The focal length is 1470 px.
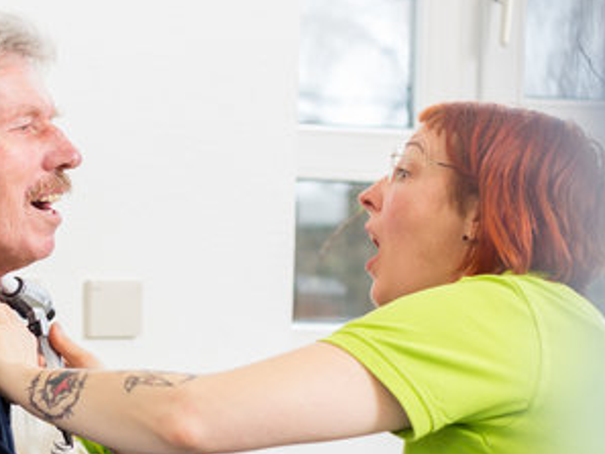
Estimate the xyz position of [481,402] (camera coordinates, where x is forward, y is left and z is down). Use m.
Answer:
(1.19, -0.14, 0.14)

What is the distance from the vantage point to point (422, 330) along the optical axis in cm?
119

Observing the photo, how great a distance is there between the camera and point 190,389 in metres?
1.03

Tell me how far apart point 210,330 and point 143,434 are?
1.19 metres

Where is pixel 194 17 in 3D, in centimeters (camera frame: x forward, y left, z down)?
(214, 16, -31)

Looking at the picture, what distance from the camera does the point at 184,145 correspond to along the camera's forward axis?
7.15 ft

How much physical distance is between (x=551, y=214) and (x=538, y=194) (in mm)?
22

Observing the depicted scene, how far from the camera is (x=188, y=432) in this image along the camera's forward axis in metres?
1.00

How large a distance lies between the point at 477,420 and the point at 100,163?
102cm

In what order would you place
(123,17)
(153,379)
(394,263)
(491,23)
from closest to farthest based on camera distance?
(153,379) < (394,263) < (123,17) < (491,23)

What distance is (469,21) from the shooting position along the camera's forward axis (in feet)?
9.19

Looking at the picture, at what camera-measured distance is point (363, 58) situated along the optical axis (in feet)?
9.27

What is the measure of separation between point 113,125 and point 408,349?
1.06 meters

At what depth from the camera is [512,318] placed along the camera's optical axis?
1.24 meters

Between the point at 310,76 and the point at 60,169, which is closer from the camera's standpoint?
the point at 60,169

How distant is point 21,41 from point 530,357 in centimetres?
65

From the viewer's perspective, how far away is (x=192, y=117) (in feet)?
7.15

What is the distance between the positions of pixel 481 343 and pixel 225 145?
105 centimetres

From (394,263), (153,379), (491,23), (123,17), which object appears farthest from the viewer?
(491,23)

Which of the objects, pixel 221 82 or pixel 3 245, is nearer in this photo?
pixel 3 245

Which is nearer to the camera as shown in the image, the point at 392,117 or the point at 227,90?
the point at 227,90

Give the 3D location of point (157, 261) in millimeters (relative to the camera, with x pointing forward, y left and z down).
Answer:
(2176, 214, 51)

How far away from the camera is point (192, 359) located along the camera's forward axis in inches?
87.3
